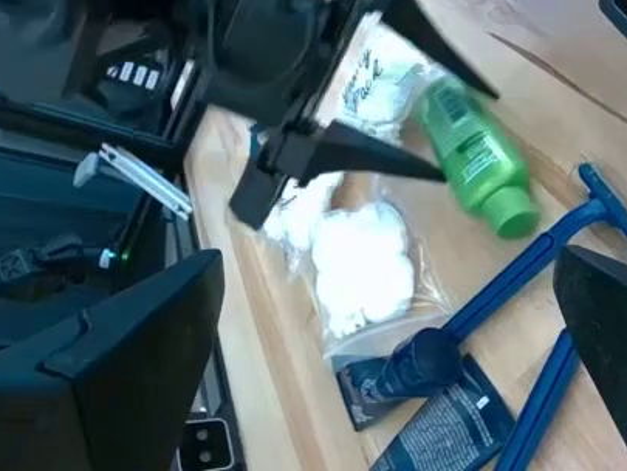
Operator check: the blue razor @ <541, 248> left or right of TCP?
right

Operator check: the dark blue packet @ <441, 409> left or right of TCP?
right

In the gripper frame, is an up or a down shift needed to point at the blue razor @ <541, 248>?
down

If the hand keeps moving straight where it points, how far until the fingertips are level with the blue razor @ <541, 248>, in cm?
9.6 centimeters

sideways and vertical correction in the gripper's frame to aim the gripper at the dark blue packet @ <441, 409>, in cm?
right: 3.2 centimeters / down: 13.2 centimeters

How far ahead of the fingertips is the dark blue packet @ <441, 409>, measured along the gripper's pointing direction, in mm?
98 millimeters

